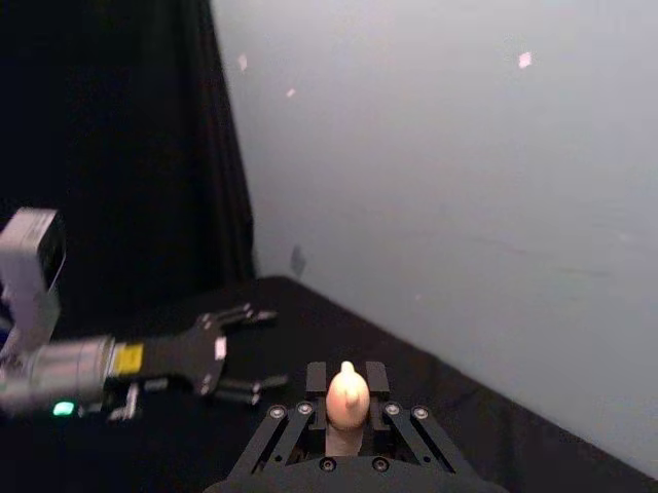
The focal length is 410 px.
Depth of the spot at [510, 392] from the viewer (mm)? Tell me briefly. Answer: Looking through the camera, the spot at [510, 392] is about 464 mm away.
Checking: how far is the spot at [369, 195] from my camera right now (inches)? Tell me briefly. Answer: The range from the camera to the spot at [369, 195] is 23.3 in.
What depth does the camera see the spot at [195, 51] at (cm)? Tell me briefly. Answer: The camera is separated from the spot at [195, 51] by 86.7 cm.
